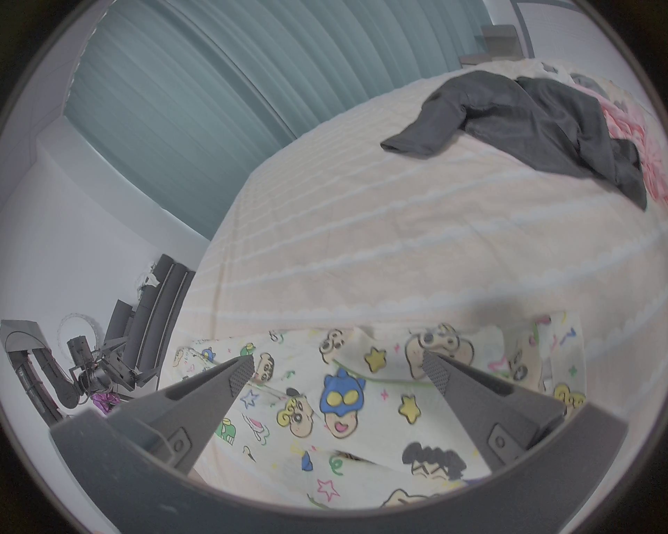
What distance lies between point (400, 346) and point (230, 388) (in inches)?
5.08

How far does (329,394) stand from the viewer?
0.13 meters

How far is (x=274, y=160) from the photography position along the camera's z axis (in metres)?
0.93

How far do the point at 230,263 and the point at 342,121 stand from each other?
2.506 ft

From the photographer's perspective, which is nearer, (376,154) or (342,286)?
(342,286)

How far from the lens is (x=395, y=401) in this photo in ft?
0.37

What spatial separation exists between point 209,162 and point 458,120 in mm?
1772

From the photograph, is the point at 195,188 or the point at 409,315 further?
the point at 195,188

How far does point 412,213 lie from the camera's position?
0.758 ft

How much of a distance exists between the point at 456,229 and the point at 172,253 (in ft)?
7.70

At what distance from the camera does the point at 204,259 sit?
0.69 meters

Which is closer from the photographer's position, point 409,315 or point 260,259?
point 409,315

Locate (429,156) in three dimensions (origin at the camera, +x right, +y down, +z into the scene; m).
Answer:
(0.173, -0.200, 0.269)

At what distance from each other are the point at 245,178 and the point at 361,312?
1685 millimetres

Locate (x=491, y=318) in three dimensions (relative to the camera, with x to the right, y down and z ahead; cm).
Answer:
(14.0, 4.5, 12.5)

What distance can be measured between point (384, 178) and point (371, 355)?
0.29 metres

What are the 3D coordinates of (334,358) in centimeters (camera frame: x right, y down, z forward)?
(0.0, 8.5, 15.6)

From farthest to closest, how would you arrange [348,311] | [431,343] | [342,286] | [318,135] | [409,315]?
1. [318,135]
2. [342,286]
3. [348,311]
4. [409,315]
5. [431,343]

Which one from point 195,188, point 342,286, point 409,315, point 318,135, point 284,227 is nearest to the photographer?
point 409,315

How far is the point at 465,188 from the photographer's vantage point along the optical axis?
20.2 centimetres

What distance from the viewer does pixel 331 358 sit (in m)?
0.17

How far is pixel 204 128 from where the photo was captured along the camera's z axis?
0.98 meters

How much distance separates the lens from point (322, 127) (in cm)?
81.4
